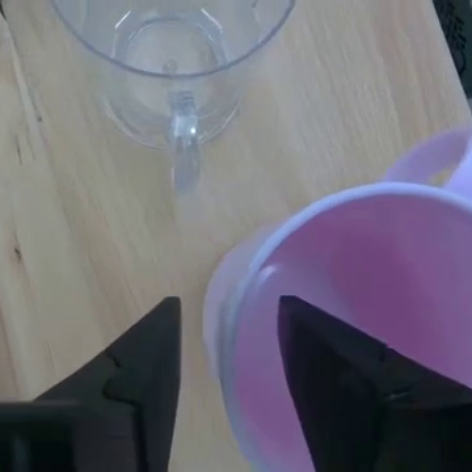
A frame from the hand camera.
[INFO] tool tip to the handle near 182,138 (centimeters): 10
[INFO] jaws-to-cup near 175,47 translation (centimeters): left by 2, then up by 7, then forward by 11
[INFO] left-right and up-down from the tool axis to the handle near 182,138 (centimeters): left by 1, then up by 3
